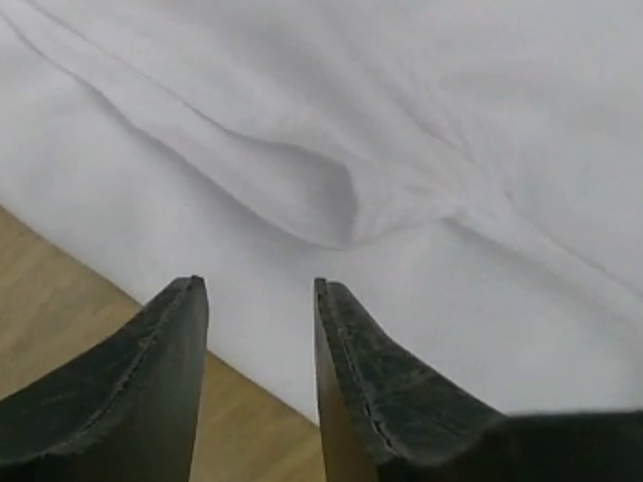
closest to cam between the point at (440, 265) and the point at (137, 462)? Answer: point at (137, 462)
